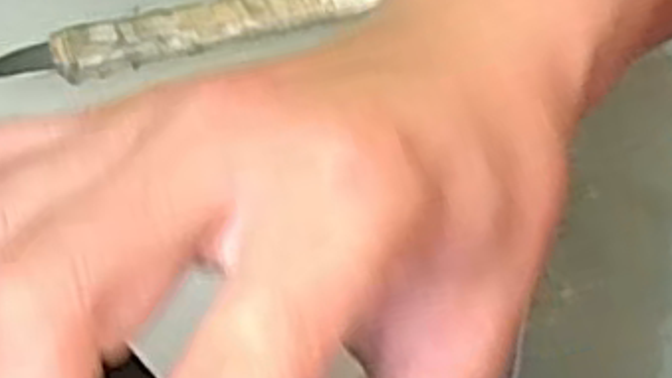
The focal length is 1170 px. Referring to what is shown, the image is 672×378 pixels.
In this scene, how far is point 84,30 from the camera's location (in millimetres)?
441

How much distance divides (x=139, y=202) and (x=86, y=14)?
27.1 cm

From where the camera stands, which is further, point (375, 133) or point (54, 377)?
point (375, 133)

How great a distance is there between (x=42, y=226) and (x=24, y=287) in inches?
0.64

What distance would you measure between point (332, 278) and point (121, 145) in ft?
0.17

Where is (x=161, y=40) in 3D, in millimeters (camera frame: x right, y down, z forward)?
(-66, -56, 437)

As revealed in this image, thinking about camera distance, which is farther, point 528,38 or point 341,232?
point 528,38

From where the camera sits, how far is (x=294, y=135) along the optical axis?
0.664 ft

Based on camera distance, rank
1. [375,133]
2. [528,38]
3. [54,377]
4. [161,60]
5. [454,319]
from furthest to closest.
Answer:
[161,60]
[528,38]
[454,319]
[375,133]
[54,377]

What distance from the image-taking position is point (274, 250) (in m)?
0.19

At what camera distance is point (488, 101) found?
23.6 cm

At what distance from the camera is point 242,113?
0.21 meters

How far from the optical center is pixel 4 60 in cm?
43.7

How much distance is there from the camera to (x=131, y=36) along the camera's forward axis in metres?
0.44

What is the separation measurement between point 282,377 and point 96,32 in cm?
28.4

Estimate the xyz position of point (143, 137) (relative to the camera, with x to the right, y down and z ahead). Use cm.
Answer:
(-3.5, -0.9, 21.0)

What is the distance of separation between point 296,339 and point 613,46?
5.03 inches

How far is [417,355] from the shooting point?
230 millimetres

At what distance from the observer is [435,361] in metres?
0.23

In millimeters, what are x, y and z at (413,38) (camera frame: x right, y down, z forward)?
(17, -32, 250)

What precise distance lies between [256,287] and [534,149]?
0.08 meters

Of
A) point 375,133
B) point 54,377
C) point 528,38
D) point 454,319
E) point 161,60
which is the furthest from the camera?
point 161,60
